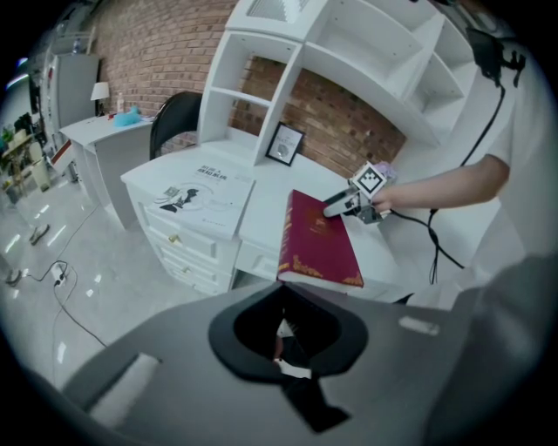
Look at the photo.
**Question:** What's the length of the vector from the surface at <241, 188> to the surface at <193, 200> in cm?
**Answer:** 13.7

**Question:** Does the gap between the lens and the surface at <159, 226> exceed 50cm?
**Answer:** no

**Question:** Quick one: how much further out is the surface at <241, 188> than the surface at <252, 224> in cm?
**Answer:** 6.3

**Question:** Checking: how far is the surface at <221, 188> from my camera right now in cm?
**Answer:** 32.8

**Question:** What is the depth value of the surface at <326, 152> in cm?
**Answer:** 72.6

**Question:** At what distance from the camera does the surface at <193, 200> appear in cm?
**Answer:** 26.1

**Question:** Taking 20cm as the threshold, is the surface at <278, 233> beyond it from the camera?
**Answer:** yes

